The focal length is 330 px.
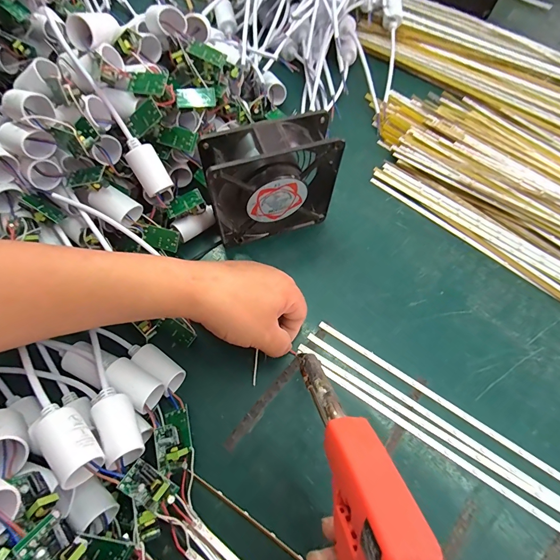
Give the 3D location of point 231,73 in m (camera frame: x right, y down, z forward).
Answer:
(-0.059, -0.251, 0.406)

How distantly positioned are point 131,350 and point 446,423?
0.292m

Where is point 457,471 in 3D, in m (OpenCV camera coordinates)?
(0.151, 0.163, 0.283)

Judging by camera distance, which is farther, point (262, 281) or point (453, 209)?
point (453, 209)

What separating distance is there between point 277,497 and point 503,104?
559 millimetres

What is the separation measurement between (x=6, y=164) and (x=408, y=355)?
422mm

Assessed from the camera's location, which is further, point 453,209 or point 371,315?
point 453,209

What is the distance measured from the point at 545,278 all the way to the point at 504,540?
25.3 centimetres

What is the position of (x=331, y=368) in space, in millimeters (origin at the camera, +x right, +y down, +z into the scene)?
(49, 84, 313)

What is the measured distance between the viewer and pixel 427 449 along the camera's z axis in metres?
0.289

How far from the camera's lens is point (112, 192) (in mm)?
324

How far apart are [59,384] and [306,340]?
0.722 ft

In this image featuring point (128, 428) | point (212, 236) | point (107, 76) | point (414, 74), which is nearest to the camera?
point (128, 428)

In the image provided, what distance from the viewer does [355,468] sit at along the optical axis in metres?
0.171

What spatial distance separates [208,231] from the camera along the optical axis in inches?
14.48

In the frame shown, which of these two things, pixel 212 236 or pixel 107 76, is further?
pixel 212 236

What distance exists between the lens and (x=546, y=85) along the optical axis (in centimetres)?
46.6

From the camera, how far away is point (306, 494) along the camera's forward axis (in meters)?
0.268

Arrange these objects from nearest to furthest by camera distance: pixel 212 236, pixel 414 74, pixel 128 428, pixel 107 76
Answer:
pixel 128 428 → pixel 107 76 → pixel 212 236 → pixel 414 74

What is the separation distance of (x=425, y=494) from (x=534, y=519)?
87 millimetres

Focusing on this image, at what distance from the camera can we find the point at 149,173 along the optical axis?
313 millimetres

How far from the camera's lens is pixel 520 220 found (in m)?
0.377

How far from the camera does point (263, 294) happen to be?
0.820 feet
